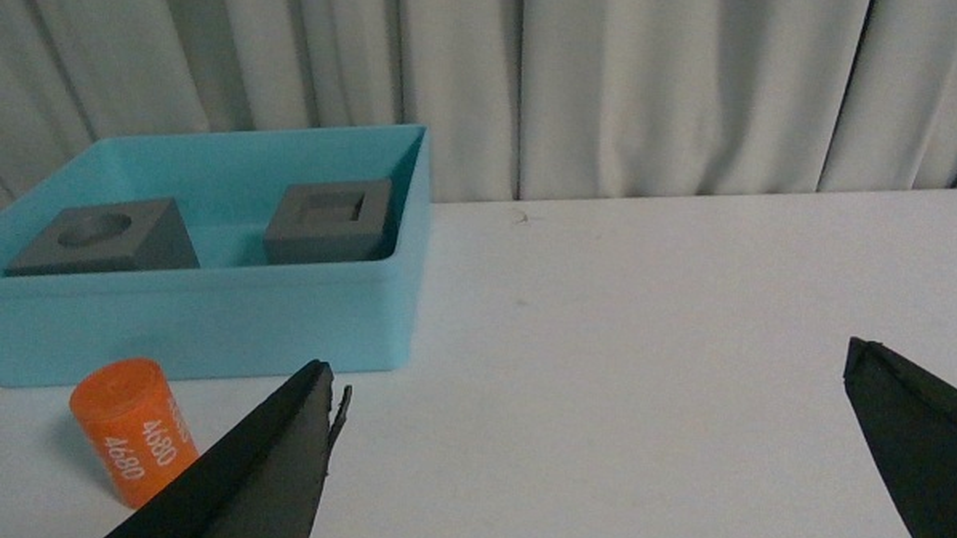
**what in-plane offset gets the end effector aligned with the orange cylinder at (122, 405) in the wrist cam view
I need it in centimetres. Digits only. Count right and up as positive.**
(-22.2, -19.0)

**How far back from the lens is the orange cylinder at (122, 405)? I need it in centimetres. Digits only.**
34.5

